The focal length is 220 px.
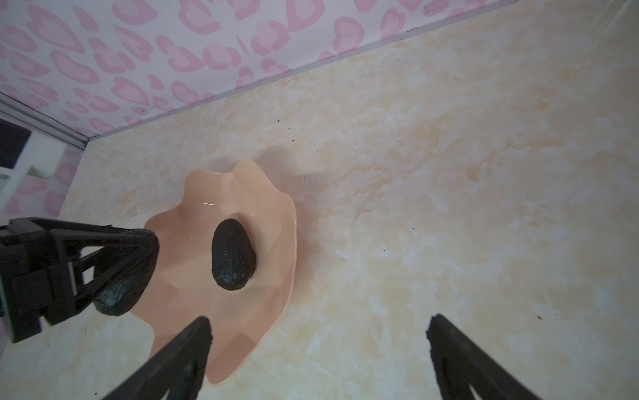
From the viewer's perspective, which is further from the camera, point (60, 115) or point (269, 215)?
point (60, 115)

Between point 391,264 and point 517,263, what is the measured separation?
123mm

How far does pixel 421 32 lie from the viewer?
0.370 metres

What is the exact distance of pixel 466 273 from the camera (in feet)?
0.789

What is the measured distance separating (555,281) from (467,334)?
3.77 inches

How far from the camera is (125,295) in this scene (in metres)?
0.229

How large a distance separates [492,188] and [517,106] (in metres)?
0.109

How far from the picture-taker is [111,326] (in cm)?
37.5

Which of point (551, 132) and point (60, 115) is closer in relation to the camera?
point (551, 132)

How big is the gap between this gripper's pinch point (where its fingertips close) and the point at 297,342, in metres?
0.212

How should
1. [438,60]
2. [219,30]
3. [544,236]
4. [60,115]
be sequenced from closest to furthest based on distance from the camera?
[544,236] → [438,60] → [219,30] → [60,115]

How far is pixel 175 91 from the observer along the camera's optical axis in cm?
51.0

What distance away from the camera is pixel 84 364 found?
36.8 cm

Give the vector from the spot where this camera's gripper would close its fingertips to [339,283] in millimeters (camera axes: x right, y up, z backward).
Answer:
(28, -47, -184)

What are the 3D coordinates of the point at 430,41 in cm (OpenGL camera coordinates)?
(17.9, 23.4, -35.3)

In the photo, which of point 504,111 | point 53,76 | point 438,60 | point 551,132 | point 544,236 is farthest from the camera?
point 53,76

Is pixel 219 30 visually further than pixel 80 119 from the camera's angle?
No

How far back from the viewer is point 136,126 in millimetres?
563

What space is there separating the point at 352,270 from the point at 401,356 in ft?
0.314

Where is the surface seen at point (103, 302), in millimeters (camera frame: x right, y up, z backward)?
(-210, -94, -219)

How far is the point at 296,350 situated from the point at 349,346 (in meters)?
0.065

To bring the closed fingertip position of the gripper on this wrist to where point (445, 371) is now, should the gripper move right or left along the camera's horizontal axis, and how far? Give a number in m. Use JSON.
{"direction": "right", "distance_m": 0.048}

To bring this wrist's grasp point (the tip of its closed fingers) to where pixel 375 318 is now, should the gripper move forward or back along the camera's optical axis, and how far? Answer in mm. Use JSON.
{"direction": "forward", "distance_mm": 160}

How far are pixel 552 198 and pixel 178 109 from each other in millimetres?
686

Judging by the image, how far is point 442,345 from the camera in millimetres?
81

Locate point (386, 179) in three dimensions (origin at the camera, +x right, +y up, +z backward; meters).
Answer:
(0.094, 0.026, -0.303)

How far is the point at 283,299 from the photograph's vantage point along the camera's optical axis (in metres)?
0.234
